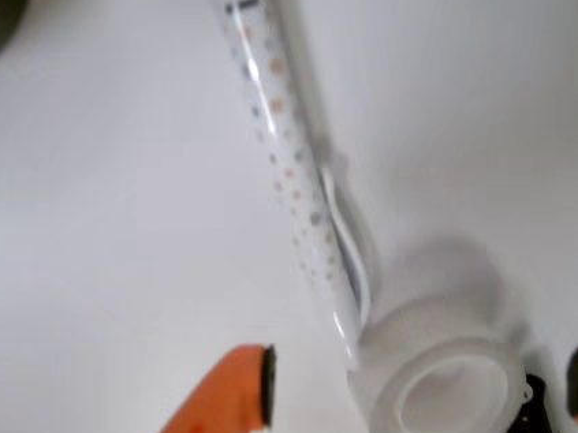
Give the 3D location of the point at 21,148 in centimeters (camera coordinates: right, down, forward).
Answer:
(-5.1, -1.3, 9.4)

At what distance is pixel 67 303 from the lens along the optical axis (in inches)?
4.22

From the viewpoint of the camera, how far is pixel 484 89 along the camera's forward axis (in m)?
0.106

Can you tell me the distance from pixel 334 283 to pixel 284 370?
3.3 centimetres

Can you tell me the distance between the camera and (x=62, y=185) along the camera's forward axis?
0.322ft

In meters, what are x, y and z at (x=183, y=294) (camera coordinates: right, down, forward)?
(-0.025, 0.018, 0.111)

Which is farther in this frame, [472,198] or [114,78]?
[472,198]

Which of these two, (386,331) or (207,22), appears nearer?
(207,22)

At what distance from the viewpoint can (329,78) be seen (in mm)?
99

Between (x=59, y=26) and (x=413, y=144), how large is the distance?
7.4cm

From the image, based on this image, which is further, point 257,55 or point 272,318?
point 272,318

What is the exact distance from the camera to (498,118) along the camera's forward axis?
0.357ft

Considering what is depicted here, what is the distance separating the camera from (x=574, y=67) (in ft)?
0.352

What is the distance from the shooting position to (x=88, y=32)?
0.089 meters

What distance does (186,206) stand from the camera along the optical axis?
0.104m

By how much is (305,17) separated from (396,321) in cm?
7.7

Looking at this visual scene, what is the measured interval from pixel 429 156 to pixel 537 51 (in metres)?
0.033

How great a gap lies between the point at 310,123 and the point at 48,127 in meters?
0.051

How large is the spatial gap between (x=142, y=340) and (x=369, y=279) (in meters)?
0.058

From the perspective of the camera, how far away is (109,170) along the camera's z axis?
9.9cm

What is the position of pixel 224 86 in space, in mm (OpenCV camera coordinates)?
(-13, -26, 96)
